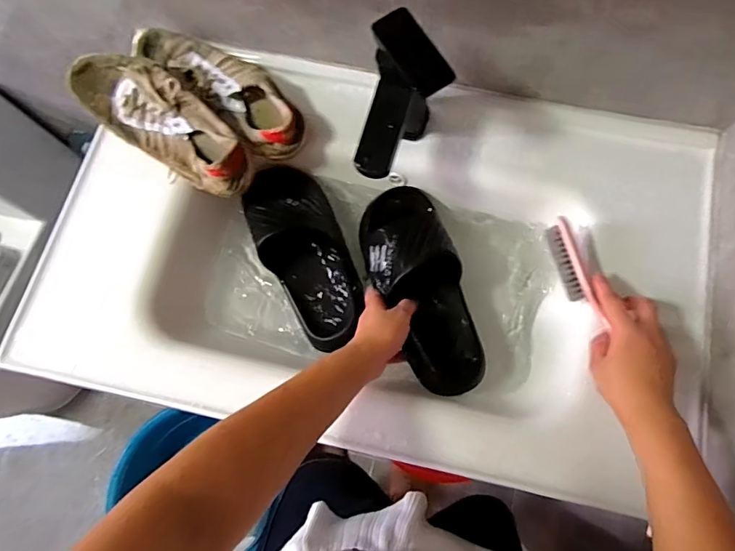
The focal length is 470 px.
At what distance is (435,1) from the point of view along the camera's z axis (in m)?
0.506

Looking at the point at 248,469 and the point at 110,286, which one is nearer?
the point at 248,469

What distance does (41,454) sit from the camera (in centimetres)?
146.0

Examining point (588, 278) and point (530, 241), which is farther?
point (530, 241)

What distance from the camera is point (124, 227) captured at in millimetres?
621

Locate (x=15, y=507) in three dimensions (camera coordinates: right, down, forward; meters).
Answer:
(-1.026, 0.683, 1.486)

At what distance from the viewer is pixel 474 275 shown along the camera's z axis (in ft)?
2.146

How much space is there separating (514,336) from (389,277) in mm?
203

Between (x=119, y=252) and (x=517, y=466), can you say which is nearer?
(x=517, y=466)

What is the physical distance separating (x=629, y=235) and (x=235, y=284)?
0.528 m

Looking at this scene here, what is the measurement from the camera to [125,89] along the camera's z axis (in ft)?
2.063

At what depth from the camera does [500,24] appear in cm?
51.9

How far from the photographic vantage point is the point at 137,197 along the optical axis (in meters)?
0.627

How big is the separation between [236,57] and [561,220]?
0.473 metres

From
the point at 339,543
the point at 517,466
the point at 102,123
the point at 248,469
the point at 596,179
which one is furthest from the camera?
the point at 102,123

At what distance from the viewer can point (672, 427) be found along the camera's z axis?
390 mm

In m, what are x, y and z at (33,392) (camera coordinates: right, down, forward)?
(-0.942, 0.332, 1.431)

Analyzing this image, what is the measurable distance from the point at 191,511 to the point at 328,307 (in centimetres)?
32.2

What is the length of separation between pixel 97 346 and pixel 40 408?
109.4 cm

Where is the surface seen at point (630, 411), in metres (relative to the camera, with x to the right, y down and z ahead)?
(0.243, 0.126, 0.417)

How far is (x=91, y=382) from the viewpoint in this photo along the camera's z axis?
1.960 feet

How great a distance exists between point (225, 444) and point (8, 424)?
4.750 feet

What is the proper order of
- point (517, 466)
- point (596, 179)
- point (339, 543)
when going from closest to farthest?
point (339, 543) → point (517, 466) → point (596, 179)
